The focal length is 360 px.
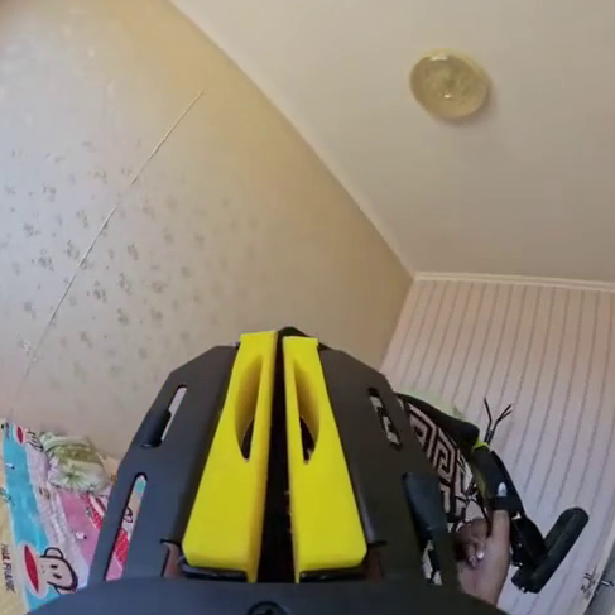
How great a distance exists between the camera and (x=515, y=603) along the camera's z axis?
1641 millimetres

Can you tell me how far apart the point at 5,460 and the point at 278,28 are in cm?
273.0

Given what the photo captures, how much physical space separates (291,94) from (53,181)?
5.477ft

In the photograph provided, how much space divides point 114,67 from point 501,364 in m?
3.447

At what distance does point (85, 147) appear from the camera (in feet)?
5.224

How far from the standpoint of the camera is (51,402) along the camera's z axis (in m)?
1.505

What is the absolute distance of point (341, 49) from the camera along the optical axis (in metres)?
1.904

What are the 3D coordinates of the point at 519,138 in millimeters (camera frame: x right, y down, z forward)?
(1340, -1088, 1921)

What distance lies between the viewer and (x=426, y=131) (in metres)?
2.208

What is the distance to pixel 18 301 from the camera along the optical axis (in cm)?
140.1

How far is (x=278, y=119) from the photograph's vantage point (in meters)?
2.442

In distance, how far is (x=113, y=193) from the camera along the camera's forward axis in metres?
1.725

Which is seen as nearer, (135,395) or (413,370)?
(135,395)

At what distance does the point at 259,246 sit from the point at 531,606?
10.220 ft

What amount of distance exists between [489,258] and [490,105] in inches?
57.52

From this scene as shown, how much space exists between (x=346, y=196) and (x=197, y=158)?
134.1cm

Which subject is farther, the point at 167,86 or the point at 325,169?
the point at 325,169

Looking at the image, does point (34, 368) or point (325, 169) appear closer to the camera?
point (34, 368)

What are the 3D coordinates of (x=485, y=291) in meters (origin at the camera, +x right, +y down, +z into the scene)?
(1.652, -0.177, 3.108)

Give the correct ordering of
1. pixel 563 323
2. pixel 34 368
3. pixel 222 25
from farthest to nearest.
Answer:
pixel 563 323 > pixel 222 25 > pixel 34 368

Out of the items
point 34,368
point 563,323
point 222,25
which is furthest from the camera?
point 563,323

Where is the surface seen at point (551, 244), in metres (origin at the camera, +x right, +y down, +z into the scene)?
(1.955, -0.544, 2.495)

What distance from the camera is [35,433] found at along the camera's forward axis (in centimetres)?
140.7
